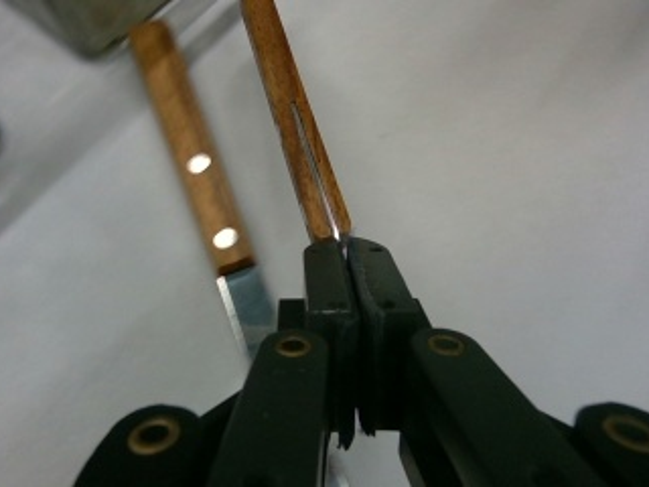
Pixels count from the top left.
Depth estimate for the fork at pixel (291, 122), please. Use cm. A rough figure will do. It's 11 cm away.
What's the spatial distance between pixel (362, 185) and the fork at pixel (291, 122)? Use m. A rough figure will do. My estimate is 0.06 m.
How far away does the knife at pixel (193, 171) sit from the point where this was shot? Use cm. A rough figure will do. I'd say 14 cm.
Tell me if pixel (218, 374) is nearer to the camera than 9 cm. no
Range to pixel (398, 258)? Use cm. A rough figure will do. Estimated at 15 cm.
